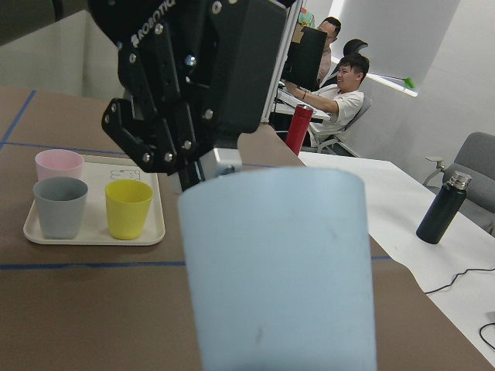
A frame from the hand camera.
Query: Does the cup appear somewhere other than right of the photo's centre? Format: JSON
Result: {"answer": "yes"}
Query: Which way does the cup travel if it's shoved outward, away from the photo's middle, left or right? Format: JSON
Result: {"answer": "left"}
